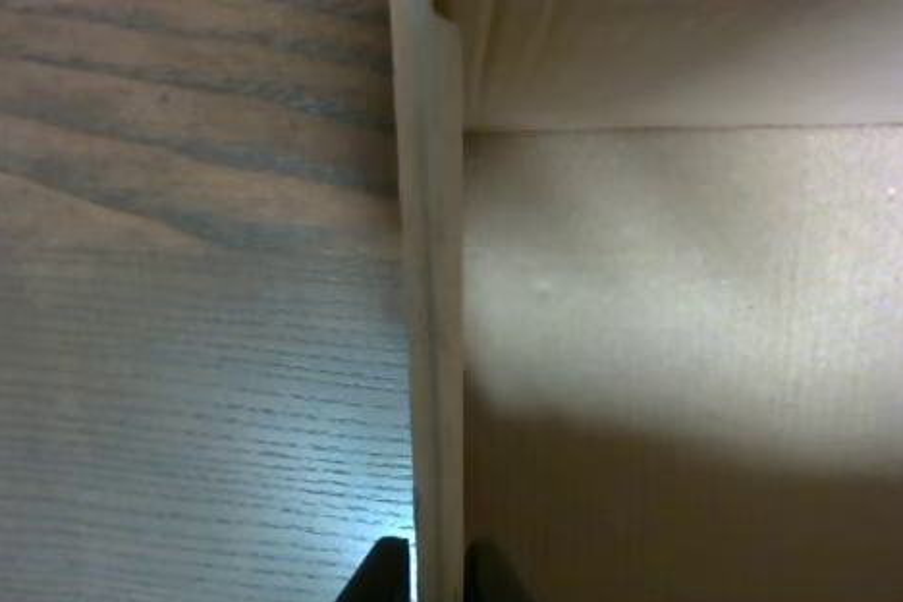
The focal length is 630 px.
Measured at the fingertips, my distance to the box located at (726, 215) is 11.1 cm.
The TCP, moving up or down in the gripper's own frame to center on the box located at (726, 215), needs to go 3.5 cm up.
